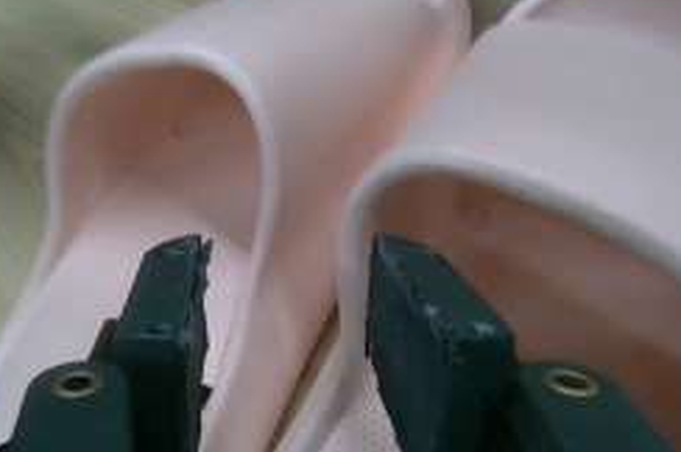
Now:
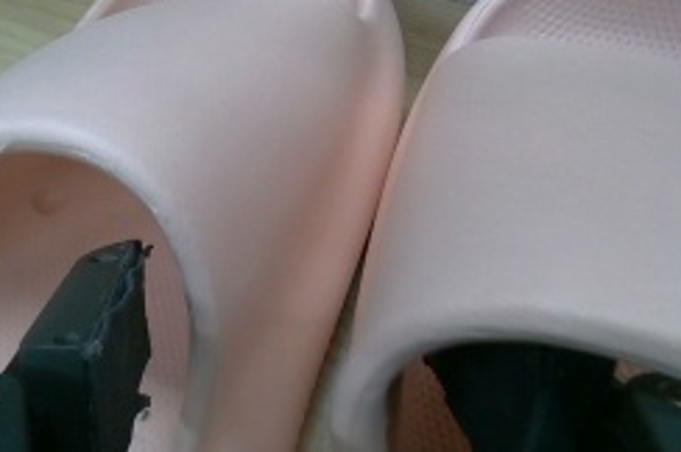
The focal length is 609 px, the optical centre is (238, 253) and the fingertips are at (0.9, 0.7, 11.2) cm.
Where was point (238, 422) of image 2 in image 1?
[290, 272]
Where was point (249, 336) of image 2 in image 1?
[301, 209]
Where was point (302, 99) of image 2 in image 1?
[367, 57]
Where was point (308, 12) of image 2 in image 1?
out of view
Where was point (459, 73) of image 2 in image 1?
[497, 43]
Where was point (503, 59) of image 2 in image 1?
[536, 37]
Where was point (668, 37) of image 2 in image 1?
[676, 32]
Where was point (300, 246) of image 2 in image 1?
[349, 160]
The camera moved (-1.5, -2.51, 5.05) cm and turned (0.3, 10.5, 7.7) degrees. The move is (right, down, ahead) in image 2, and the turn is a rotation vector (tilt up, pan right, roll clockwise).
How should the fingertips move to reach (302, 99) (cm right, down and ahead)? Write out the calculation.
Same point in image 1: (367, 57)
Lens distortion: small
Corrected for the turn = (367, 57) rotated by (-0.3, -10.5, -7.7) degrees = (227, 56)
Shift in x = 227 - 302 = -75 px
Pixels from centre = 227 - 238 = -11 px
Depth = (focal length * move right - pixels from centre * move ahead) / shift = (609 * (-1.5) - (-11) * 5.05) / (-75) = (-913.5 - (-55.55)) / (-75) = -857.95 / (-75) = 11.4 cm
Right of the camera = (x - centre x) * depth / focal length = (302 - 238) * 11.4 / 609 = 1.2 cm
Down from the camera = (y - centre y) * depth / focal length = (99 - 253) * 11.4 / 609 = -2.9 cm
From the fingertips = (right, down, depth) - fingertips = (1.2, -2.9, 11.4) - (0.9, 0.7, 11.2) = (0.3, -3.6, 0.2) cm
Between the fingers? no
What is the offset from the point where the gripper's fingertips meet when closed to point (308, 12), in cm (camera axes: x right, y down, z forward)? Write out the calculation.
Same point in image 1: out of view, so can't triangulate
Estimated depth: about 14.3 cm
Right of the camera = (x - centre x) * depth / focal length = (308 - 238) * 14.3 / 609 = 1.6 cm
Down from the camera = (y - centre y) * depth / focal length = (12 - 253) * 14.3 / 609 = -5.7 cm
From the fingertips = (right, down, depth) - fingertips = (1.6, -5.7, 14.3) - (0.9, 0.7, 11.2) = (0.7, -6.4, 3.1) cm
Between the fingers? no
